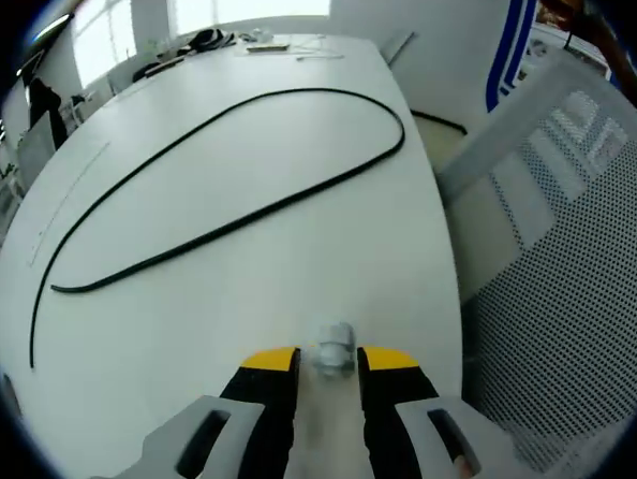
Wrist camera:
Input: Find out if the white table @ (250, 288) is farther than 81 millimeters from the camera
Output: yep
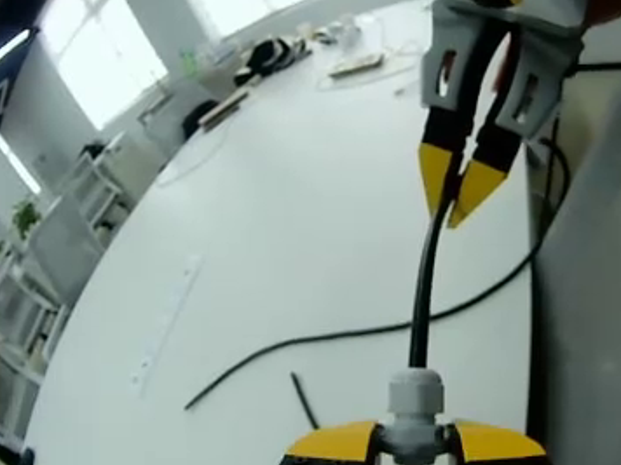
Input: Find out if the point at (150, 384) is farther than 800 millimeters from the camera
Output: nope
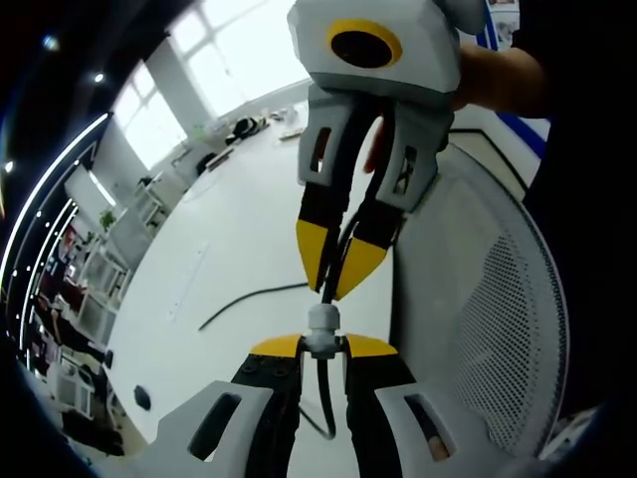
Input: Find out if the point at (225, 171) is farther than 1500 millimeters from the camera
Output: nope
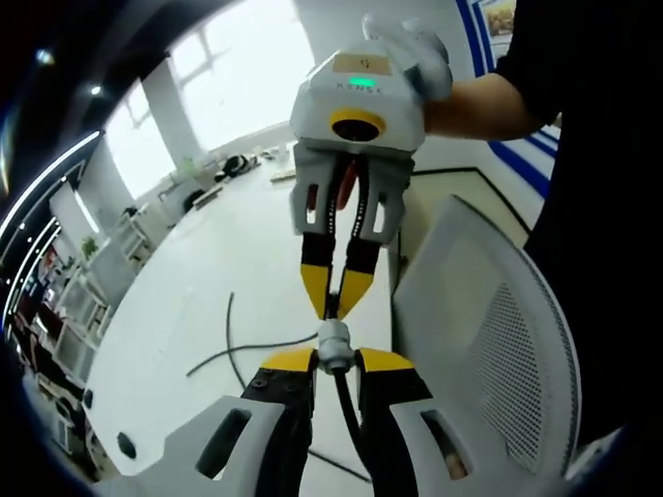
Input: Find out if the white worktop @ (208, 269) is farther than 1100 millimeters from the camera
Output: nope
